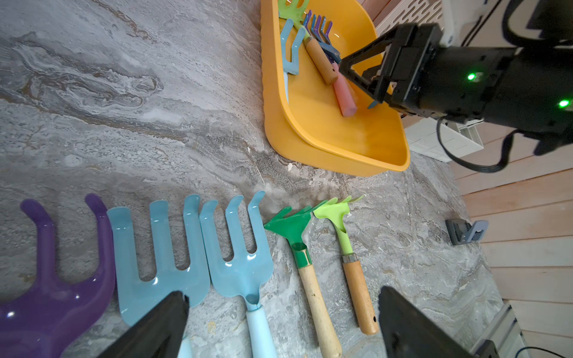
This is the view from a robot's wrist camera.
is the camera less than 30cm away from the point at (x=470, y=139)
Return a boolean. false
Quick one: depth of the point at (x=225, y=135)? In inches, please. about 9.3in
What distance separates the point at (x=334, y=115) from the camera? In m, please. about 0.355m
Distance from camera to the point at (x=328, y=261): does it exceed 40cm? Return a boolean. false
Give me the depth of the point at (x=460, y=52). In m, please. about 0.175m
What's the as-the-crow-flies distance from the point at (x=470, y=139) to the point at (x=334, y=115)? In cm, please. about 37.9cm
